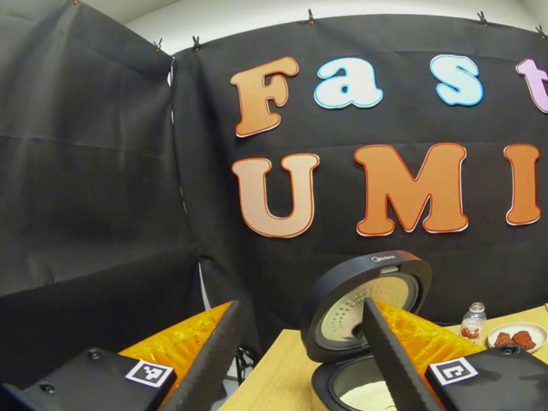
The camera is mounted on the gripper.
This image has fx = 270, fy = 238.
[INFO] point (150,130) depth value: 89.0 cm
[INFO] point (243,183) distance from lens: 94.1 cm
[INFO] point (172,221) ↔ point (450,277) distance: 99.8 cm
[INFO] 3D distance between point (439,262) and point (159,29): 183.3 cm
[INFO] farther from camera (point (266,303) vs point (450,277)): point (266,303)
